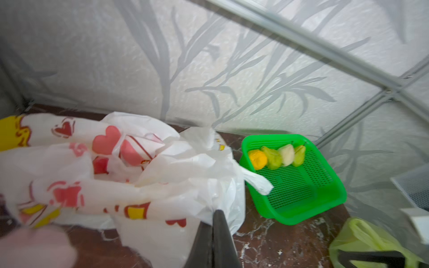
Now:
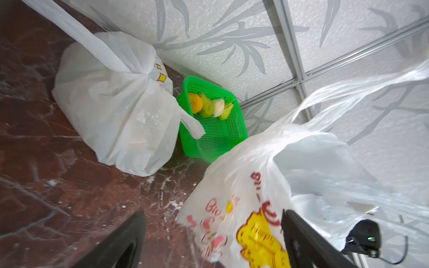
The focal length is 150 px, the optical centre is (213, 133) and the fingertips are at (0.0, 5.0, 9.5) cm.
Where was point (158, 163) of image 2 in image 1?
[233, 226]
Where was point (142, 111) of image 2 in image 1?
[214, 183]
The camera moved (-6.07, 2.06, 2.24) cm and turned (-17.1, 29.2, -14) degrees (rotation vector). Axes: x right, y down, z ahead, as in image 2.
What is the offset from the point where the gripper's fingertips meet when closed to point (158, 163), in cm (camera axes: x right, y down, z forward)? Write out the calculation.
Match in image 1: (233, 226)
Lens distortion: small, but non-square pixels can throw off triangulation
Depth by eye ~ 33.3 cm
Right of the camera ~ -12.3 cm
Down from the camera ~ 6.3 cm
From the fingertips = (right, down, depth) - fingertips = (-12.3, 6.3, 33.3) - (0.0, 5.0, 9.5) = (-12.3, 1.3, 23.8) cm
If I closed now, would that point be between the fingertips? no
